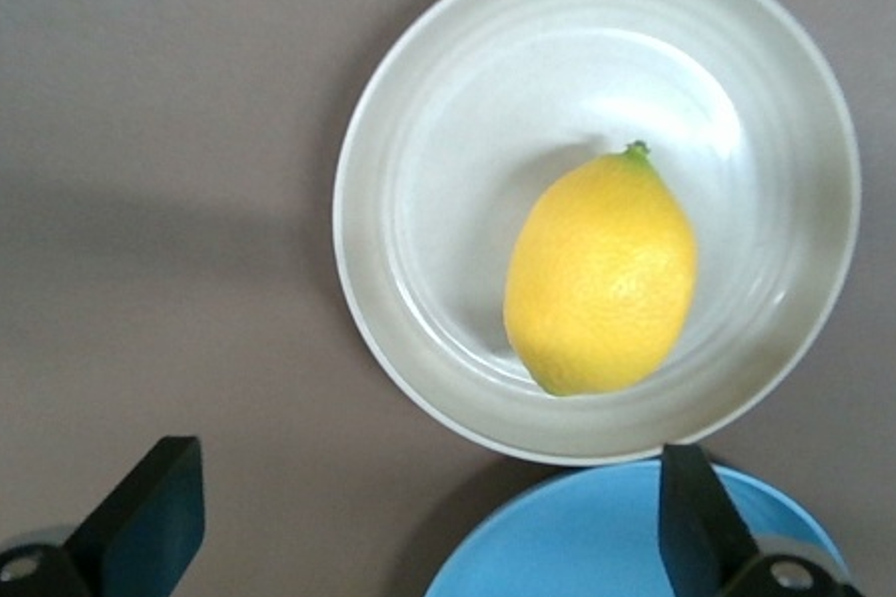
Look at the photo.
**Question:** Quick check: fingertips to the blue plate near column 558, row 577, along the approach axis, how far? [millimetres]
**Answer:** about 158 millimetres

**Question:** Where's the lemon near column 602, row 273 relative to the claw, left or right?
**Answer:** right

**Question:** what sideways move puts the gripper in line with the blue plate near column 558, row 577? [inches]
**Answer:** 1.7 inches right

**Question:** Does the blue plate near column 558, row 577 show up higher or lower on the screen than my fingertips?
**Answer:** lower

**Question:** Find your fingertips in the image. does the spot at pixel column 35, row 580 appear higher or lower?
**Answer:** lower

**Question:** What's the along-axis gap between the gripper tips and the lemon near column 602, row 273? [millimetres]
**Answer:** about 88 millimetres

